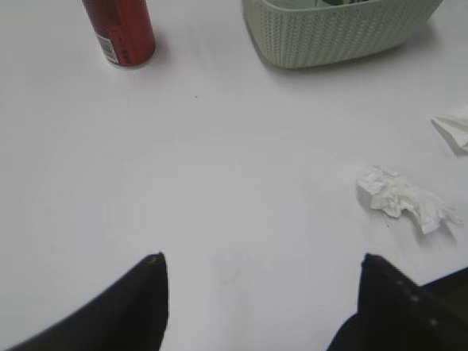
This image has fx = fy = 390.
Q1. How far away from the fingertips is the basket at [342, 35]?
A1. 32.0 cm

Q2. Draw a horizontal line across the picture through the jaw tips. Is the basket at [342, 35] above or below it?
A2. above

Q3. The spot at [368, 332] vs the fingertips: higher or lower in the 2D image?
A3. lower

